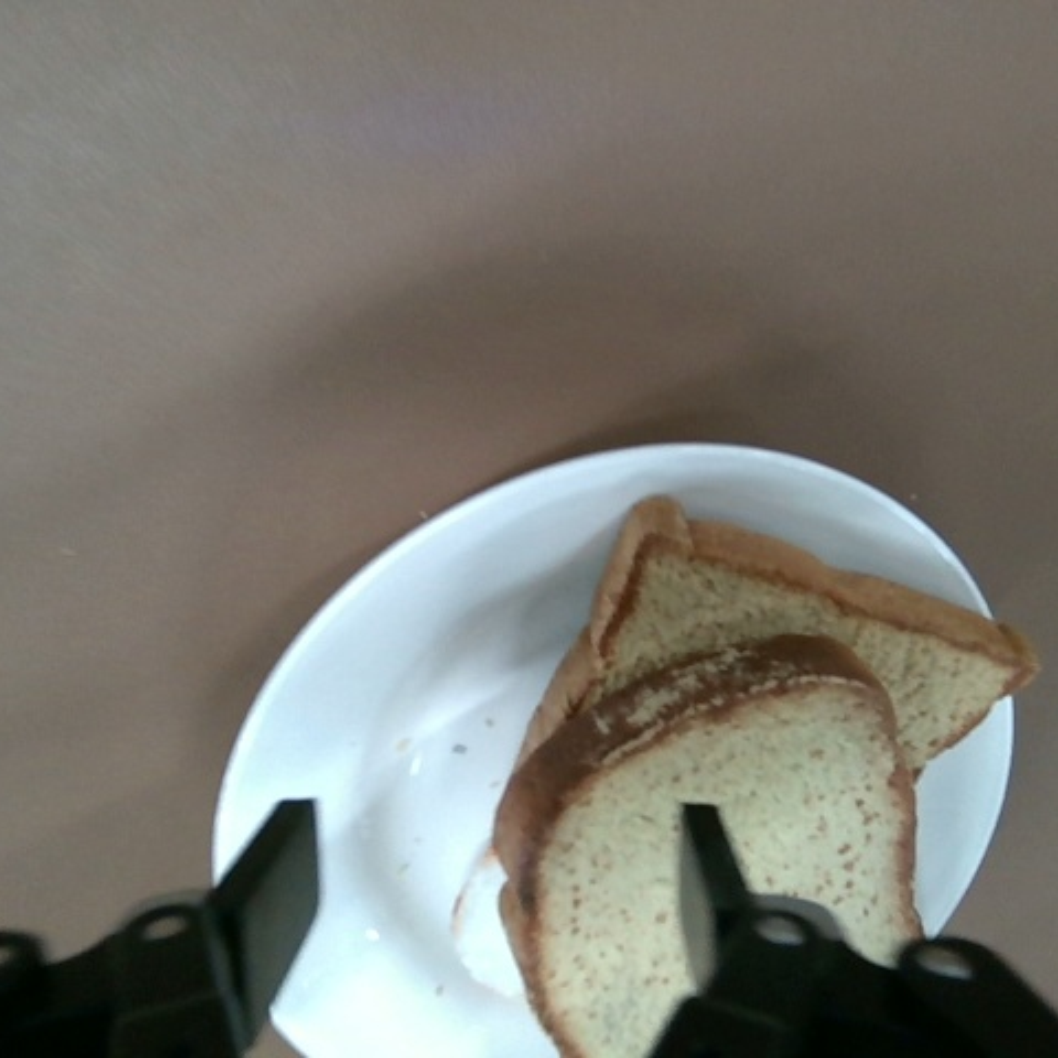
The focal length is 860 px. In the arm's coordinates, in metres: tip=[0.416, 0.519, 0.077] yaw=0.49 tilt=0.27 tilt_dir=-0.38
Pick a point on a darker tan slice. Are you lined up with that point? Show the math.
Darker tan slice: pixel (821, 631)
Spot straight below the gripper: (471, 669)
Gap right in the image ≈ 0.084 m
Gap up in the image ≈ 0.017 m
Image right, in the arm's axes = (cos(yaw), sin(yaw)) = (cos(0.49), sin(0.49)) = (0.882, 0.471)
Image up, in the arm's axes = (-sin(yaw), cos(yaw)) = (-0.471, 0.882)
Move = gap right × image right + gap up × image up = 0.084 × (0.882, 0.471) + 0.017 × (-0.471, 0.882) = (0.066, 0.055) m
Goal = tip + move = (0.416, 0.519) + (0.066, 0.055) = (0.482, 0.574) m
Length of the move = √(0.066² + 0.055²) = 0.086 m
Lined up (within 0.02 m)? 0.086 ≥ 0.02, so no
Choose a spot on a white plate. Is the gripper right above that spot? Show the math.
White plate: pixel (400, 686)
Spot straight below the gripper: (471, 669)
Gap right in the image ≈ -0.020 m
Gap up in the image ≈ 0.001 m
Image right, in the arm's axes = (cos(yaw), sin(yaw)) = (cos(0.49), sin(0.49)) = (0.882, 0.471)
Image up, in the arm's axes = (-sin(yaw), cos(yaw)) = (-0.471, 0.882)
Move = gap right × image right + gap up × image up = -0.020 × (0.882, 0.471) + 0.001 × (-0.471, 0.882) = (-0.018, -0.009) m
Goal = tip + move = (0.416, 0.519) + (-0.018, -0.009) = (0.398, 0.510) m
Length of the move = √((-0.018)² + (-0.009)²) = 0.02012 m
Lined up (within 0.02 m)? 0.02012 ≥ 0.02, so no
